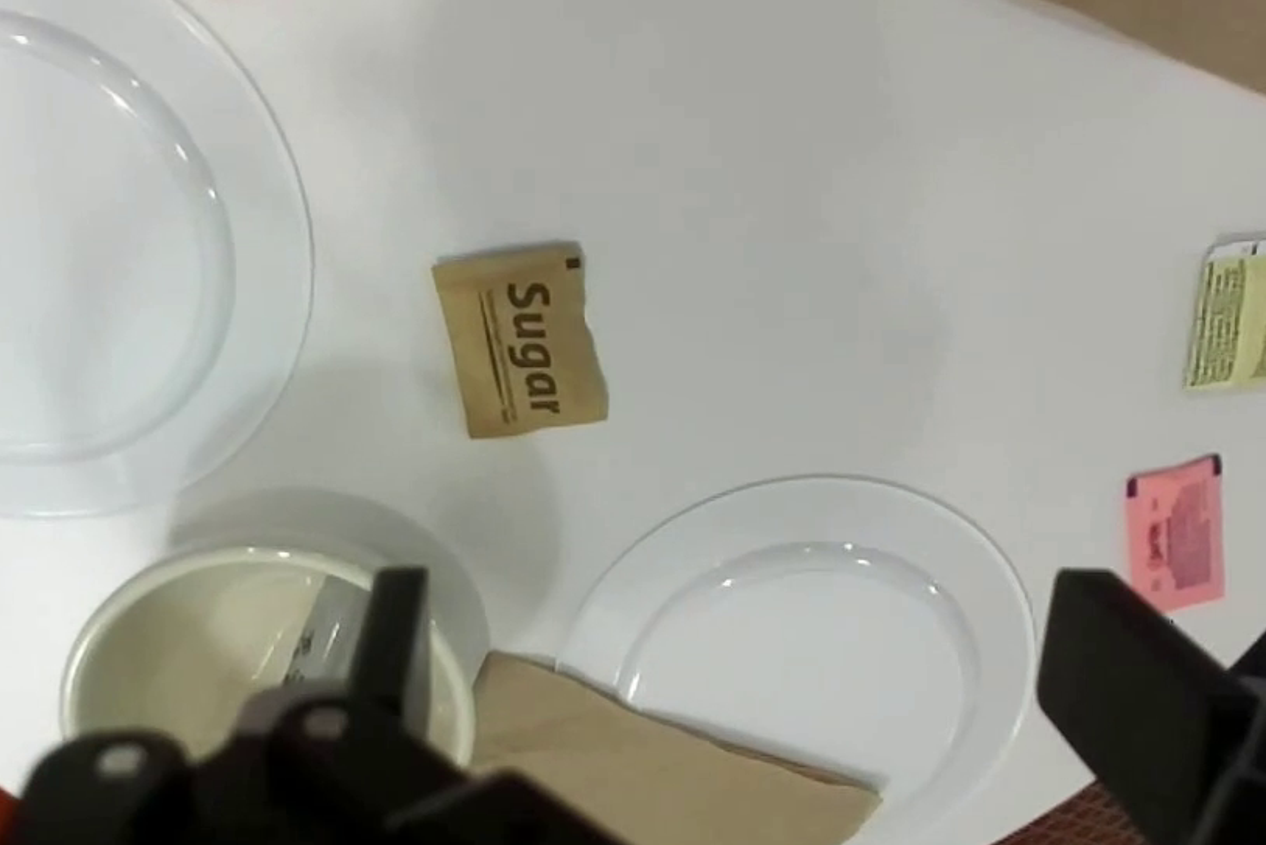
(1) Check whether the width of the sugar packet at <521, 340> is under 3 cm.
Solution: no
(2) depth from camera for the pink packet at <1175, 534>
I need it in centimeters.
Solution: I'd say 43 cm.
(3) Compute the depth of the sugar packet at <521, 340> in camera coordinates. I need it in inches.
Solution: The sugar packet at <521, 340> sits about 15 in away.
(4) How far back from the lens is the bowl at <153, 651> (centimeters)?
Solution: 37 cm or so.
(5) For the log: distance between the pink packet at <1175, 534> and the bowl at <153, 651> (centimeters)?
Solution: ~37 cm
